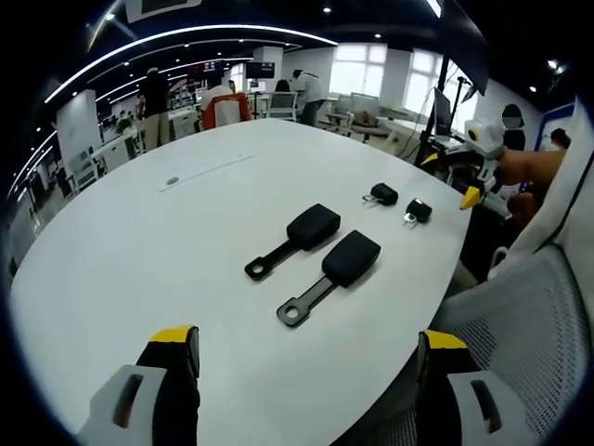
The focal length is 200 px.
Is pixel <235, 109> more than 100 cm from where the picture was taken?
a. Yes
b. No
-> a. Yes
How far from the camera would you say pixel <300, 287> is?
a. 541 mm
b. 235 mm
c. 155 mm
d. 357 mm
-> b. 235 mm
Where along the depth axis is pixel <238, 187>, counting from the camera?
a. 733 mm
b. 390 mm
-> b. 390 mm
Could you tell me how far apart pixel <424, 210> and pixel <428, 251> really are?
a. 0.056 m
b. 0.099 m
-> b. 0.099 m
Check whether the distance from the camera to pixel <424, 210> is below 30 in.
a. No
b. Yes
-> b. Yes
